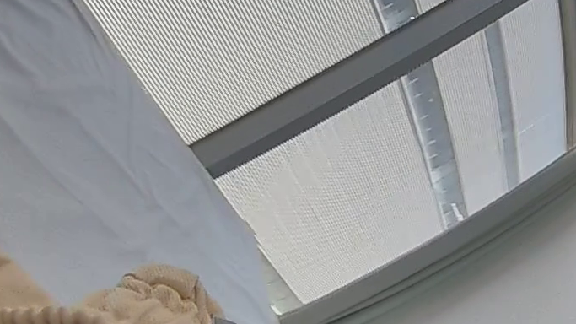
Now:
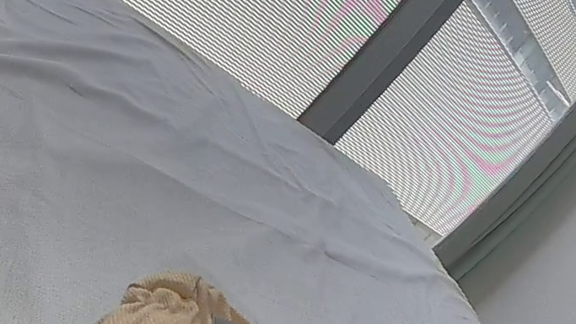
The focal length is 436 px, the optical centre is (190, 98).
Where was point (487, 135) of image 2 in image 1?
[368, 224]
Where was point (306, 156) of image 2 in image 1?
[175, 174]
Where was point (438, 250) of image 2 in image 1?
[287, 314]
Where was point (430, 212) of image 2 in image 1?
[294, 276]
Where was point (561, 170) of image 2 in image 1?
[428, 280]
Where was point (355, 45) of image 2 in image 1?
[268, 93]
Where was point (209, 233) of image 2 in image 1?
[16, 184]
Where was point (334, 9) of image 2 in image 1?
[259, 52]
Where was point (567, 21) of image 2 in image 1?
[488, 139]
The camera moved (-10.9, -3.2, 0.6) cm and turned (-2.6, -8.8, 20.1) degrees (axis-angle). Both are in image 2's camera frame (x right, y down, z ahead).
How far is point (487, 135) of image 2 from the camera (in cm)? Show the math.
In image 1: (368, 224)
Lens distortion: too large to triangulate
Depth ≈ 161.5 cm
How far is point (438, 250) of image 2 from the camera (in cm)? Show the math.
In image 1: (287, 314)
Lens distortion: too large to triangulate
Depth ≈ 172.8 cm
